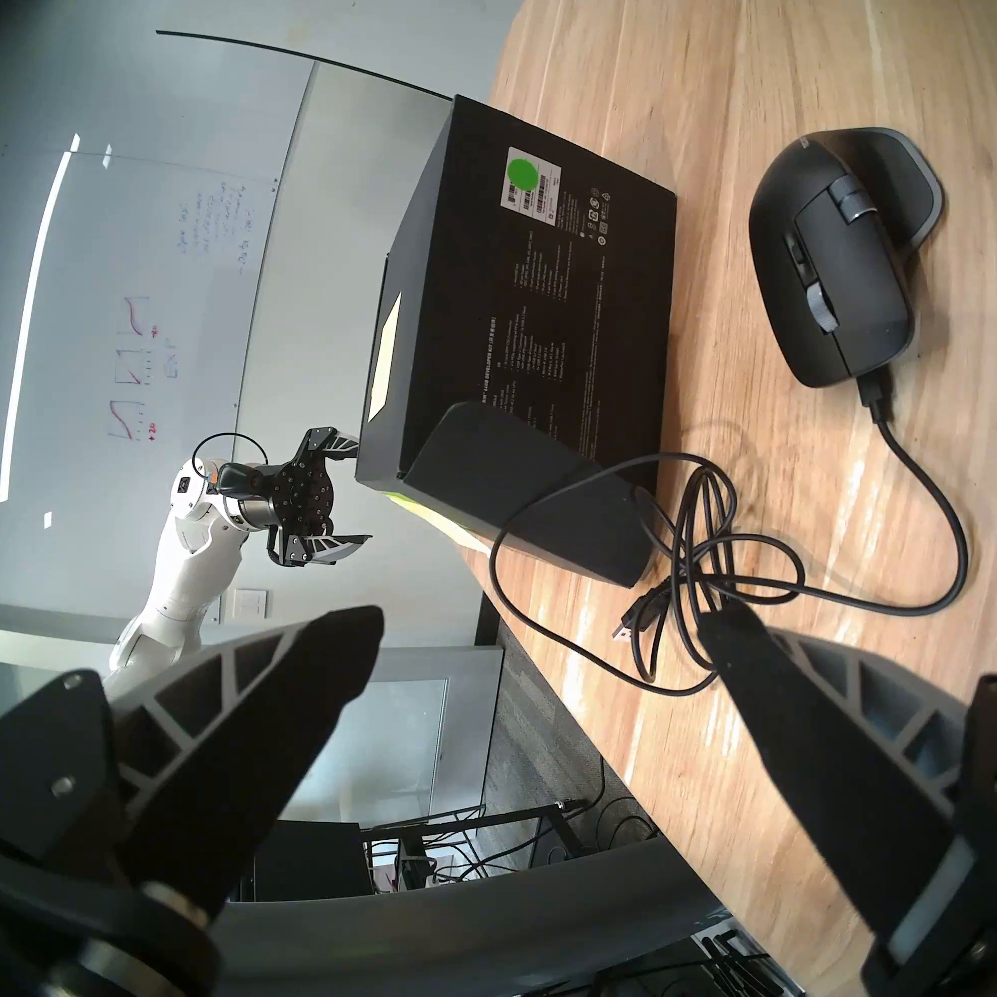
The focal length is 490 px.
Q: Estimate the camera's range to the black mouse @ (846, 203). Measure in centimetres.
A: 15.5 centimetres
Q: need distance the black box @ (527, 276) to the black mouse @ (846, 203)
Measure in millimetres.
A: 156 millimetres
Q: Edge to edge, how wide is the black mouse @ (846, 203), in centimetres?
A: 6.5 centimetres
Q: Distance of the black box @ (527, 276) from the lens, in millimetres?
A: 260 millimetres
